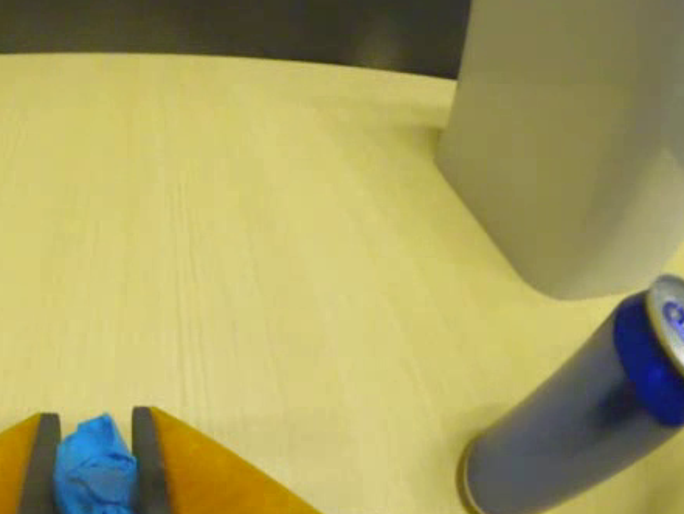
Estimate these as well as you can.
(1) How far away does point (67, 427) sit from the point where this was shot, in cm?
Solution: 16.1 centimeters
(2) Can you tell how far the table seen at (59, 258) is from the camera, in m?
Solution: 0.224 meters
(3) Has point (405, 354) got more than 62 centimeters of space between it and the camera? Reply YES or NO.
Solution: NO
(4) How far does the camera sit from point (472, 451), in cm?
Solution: 21.2 centimeters
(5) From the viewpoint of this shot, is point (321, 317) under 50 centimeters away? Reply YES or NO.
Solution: YES
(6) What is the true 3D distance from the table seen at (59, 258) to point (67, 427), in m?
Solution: 0.109 meters
